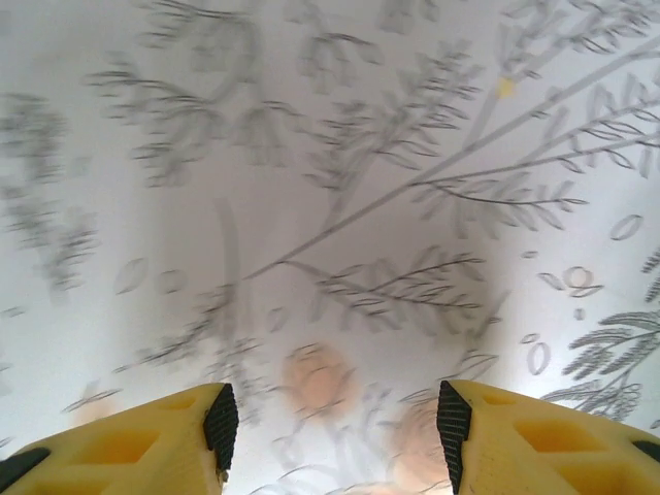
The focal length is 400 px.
**Question:** What's the camera depth reading for the surface at (545, 250)?
**Answer:** Around 4.0 inches.

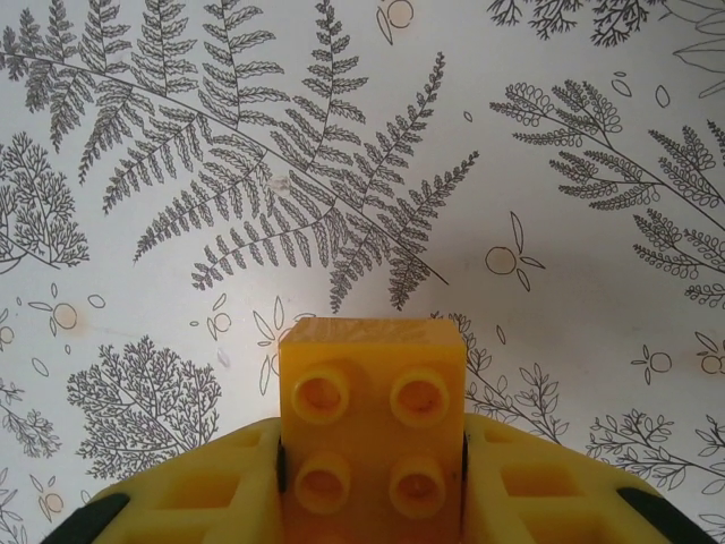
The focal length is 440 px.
**Question:** What's the camera depth reading for the surface at (321, 88)?
**Answer:** Around 5.0 inches.

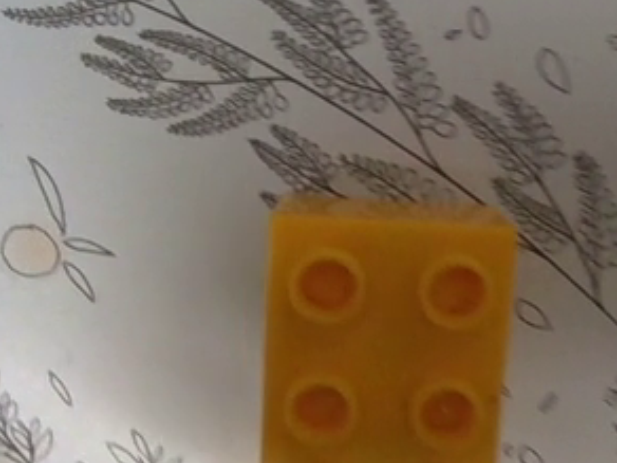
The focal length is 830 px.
**Question:** What's the camera depth reading for the surface at (391, 197)?
**Answer:** Around 4.8 inches.

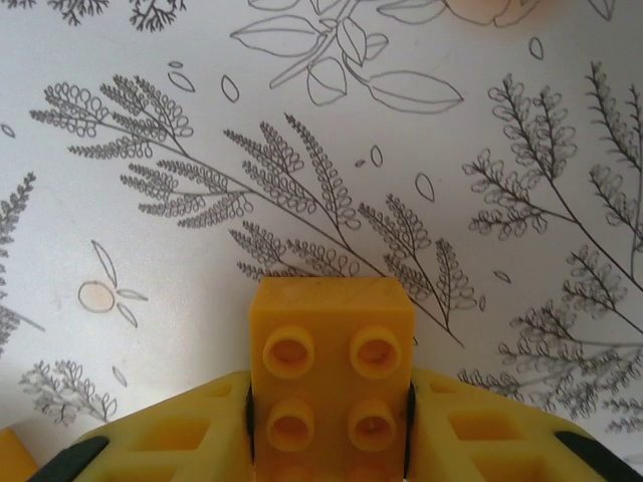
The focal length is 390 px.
**Question:** What's the camera depth reading for the surface at (191, 95)?
**Answer:** Around 3.3 inches.

